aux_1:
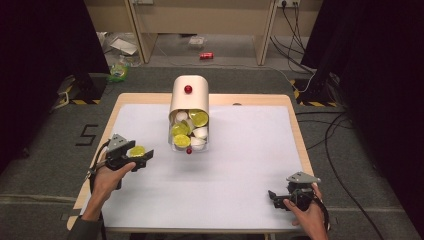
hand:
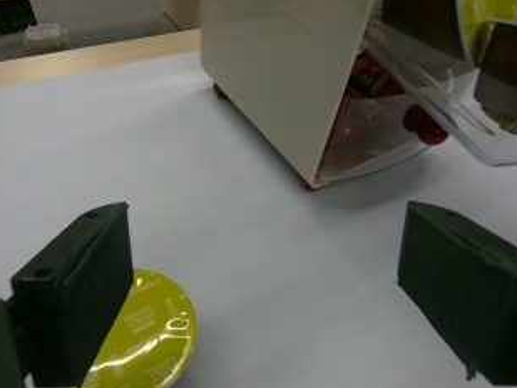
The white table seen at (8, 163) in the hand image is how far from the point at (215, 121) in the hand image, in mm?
149 millimeters

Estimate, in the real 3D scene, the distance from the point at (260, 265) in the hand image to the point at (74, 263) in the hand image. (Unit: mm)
143 millimeters

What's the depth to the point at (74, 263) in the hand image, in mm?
68 millimeters

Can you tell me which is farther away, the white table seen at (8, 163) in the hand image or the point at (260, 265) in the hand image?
The white table seen at (8, 163) in the hand image

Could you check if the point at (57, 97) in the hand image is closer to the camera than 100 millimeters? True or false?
False

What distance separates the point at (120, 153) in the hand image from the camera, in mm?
253 millimeters

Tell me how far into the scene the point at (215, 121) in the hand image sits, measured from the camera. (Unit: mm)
289 millimeters

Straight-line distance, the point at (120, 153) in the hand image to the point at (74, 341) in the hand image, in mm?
205 millimeters

